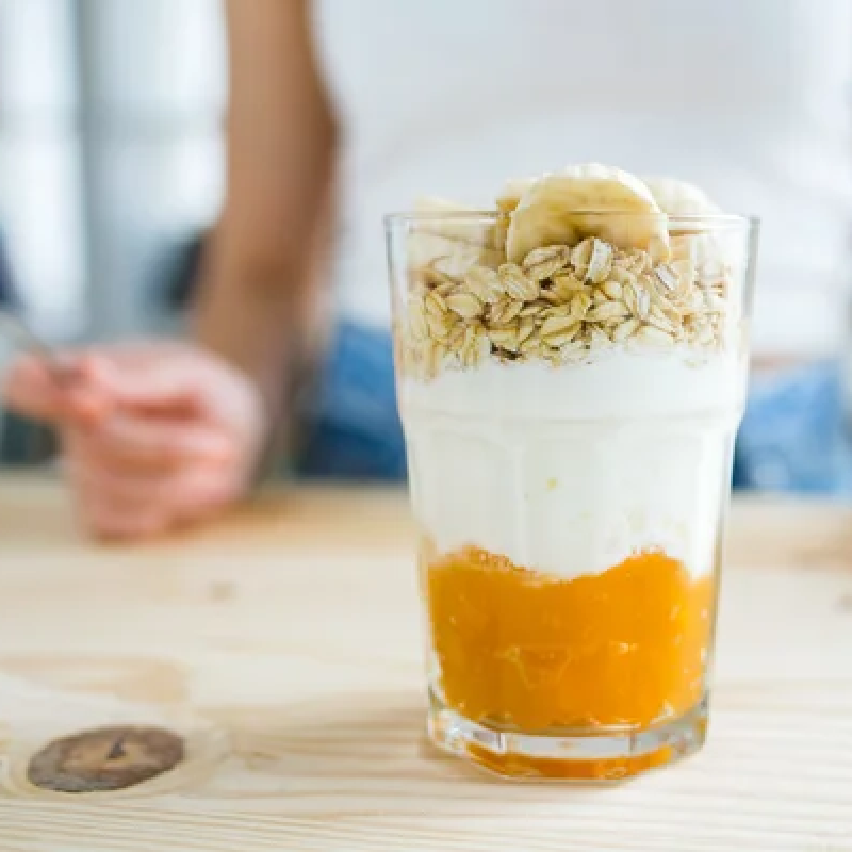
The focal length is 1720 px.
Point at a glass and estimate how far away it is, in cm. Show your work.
Location: (569, 478)
Edges: (565, 776), (578, 214)
Size in pixels = sqrt((578 - 565)^2 + (776 - 214)^2) = 562 px
True size ≈ 13.2 cm
Depth = focal length * true size / size in pixels = 1720 * 13.2 / 562 = 40.4 cm
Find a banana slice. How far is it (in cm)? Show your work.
Location: (580, 199)
Edges: (512, 214), (663, 214)
Size in pixels = 663 - 512 = 151 px
True size ≈ 3.3 cm
Depth = focal length * true size / size in pixels = 1720 * 3.3 / 151 = 37.6 cm
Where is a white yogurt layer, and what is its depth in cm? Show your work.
Location: (576, 456)
Edges: (410, 465), (729, 448)
Size in pixels = sqrt((729 - 410)^2 + (465 - 448)^2) = 319 px
True size ≈ 7.5 cm
Depth = focal length * true size / size in pixels = 1720 * 7.5 / 319 = 40.4 cm
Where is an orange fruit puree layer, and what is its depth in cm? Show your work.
Location: (569, 642)
Edges: (431, 635), (708, 646)
Size in pixels = sqrt((708 - 431)^2 + (646 - 635)^2) = 277 px
True size ≈ 6.6 cm
Depth = focal length * true size / size in pixels = 1720 * 6.6 / 277 = 41.0 cm
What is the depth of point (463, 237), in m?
0.385
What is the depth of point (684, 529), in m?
0.412
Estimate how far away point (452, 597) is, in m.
0.418
